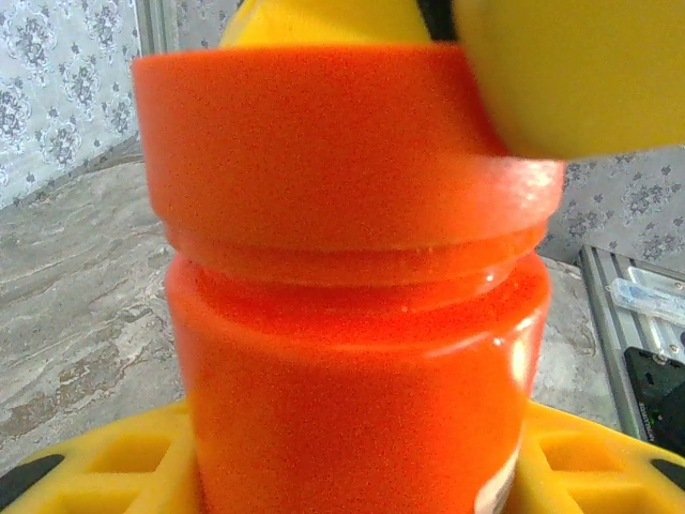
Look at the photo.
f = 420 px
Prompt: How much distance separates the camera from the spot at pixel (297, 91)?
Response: 0.036 m

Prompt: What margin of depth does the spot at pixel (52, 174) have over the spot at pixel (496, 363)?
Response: 0.507 m

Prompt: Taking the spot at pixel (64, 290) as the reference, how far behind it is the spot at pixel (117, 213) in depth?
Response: 0.104 m

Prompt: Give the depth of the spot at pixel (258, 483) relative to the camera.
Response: 0.053 m

